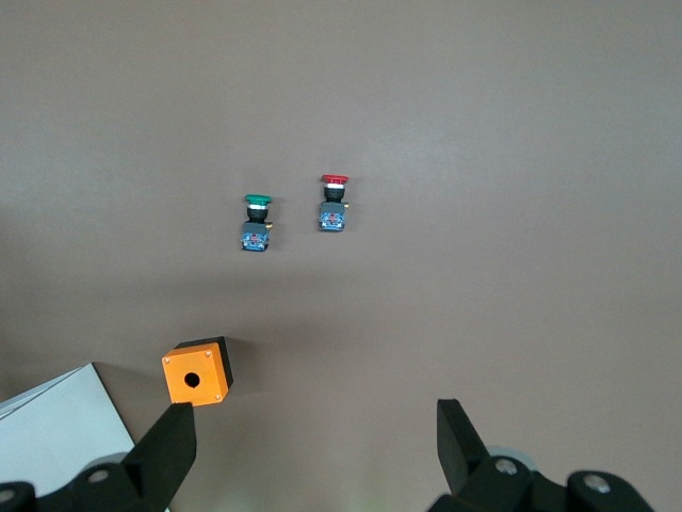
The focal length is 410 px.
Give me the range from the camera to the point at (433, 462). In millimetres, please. 658
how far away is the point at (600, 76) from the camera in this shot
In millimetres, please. 580
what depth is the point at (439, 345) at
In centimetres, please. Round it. 63
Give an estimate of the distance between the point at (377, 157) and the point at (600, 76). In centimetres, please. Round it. 34
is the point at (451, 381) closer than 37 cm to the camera nope
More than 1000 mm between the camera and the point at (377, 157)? nope
